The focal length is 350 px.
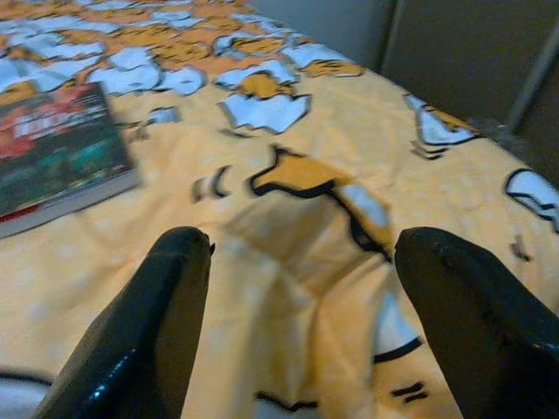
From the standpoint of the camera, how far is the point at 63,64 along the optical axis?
575mm

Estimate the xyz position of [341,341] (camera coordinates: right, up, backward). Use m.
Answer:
(0.040, -0.085, -0.223)

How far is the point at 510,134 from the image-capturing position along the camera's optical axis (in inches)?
38.94

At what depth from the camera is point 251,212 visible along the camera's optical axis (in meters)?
0.193

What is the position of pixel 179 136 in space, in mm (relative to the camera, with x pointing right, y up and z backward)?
(-76, 53, -272)

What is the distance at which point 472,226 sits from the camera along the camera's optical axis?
0.319m

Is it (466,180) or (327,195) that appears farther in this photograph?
(466,180)

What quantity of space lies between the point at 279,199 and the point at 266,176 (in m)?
0.018

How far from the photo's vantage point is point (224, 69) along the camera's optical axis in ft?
1.909

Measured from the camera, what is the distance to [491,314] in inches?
2.59

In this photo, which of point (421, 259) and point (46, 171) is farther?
point (46, 171)

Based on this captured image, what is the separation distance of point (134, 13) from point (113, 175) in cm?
82.2

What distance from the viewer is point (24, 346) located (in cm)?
20.1

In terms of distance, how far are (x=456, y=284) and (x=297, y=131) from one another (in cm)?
34.9

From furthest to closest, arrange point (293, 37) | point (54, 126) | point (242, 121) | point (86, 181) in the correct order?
point (293, 37) → point (242, 121) → point (54, 126) → point (86, 181)

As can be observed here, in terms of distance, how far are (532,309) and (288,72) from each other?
1.832 feet

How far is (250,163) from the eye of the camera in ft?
0.722

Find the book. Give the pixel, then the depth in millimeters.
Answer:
(61, 154), 296 millimeters
